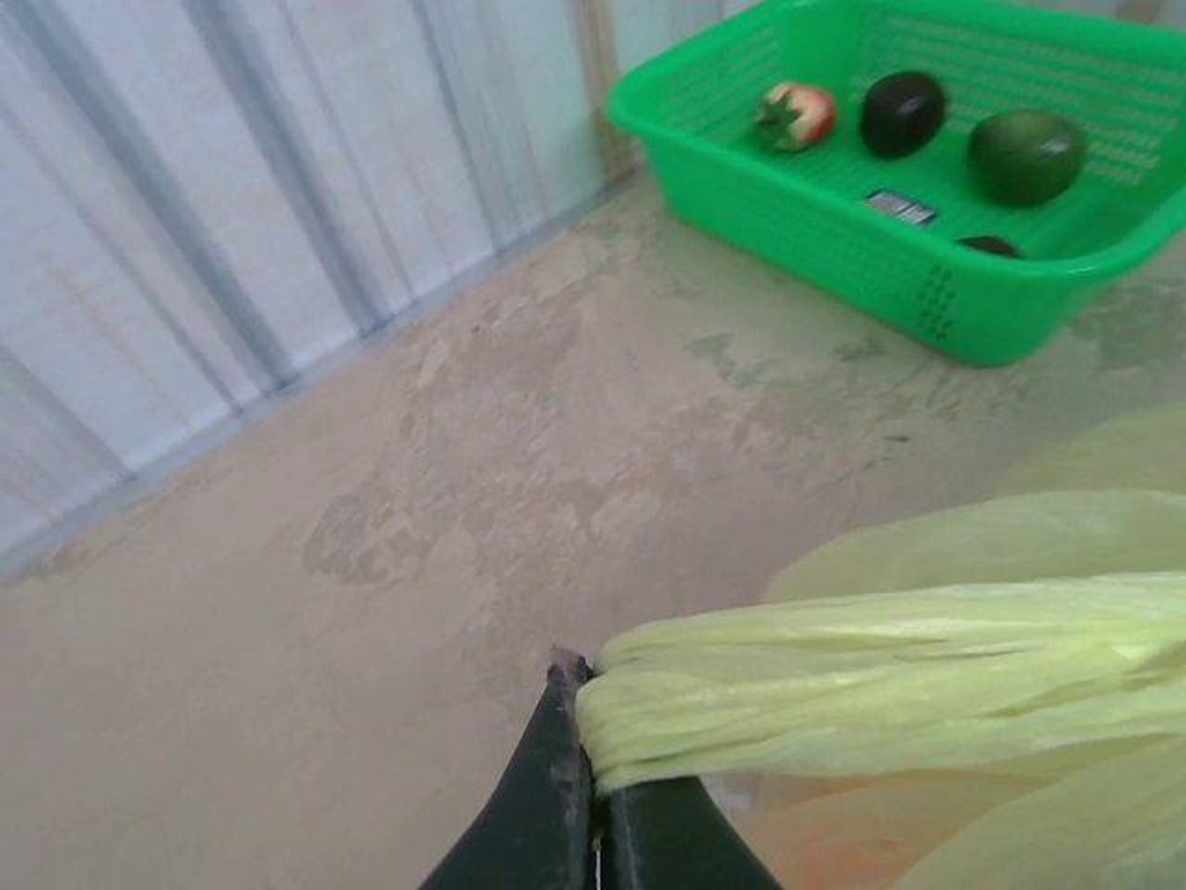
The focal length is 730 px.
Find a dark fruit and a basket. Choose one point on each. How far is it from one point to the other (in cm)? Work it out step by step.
Dark fruit: pixel (903, 112), depth ≈ 53.7 cm
Basket: pixel (1109, 75), depth ≈ 46.8 cm
Offset across the image ≈ 10.4 cm
Depth offset = 53.7 - 46.8 = 6.9 cm
Total distance = √(offset across the image² + depth offset²) = √(10.4² + 6.9²) = 12.5 cm
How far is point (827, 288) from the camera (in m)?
0.482
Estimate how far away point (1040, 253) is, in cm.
47.3
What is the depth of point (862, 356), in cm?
44.7
